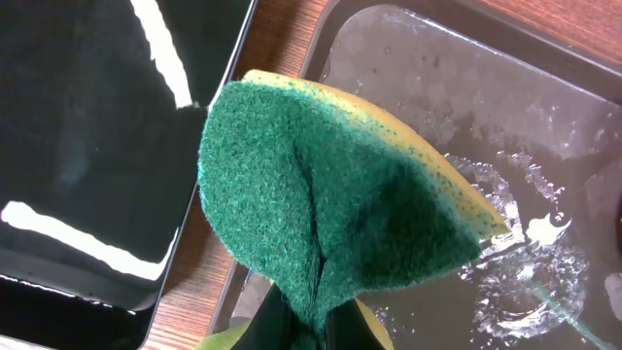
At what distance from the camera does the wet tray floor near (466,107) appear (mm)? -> The distance between the lens and the wet tray floor near (466,107) is 210 mm.
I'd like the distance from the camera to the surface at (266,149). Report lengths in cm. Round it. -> The surface at (266,149) is at a depth of 8 cm.
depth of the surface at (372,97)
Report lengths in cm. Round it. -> The range from the camera to the surface at (372,97) is 21 cm.
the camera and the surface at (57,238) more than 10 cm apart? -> yes
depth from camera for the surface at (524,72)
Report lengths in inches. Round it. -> The camera sees the surface at (524,72) at a depth of 8 in.
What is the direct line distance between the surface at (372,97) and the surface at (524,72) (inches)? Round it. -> The 3D distance between the surface at (372,97) and the surface at (524,72) comes to 4 in.
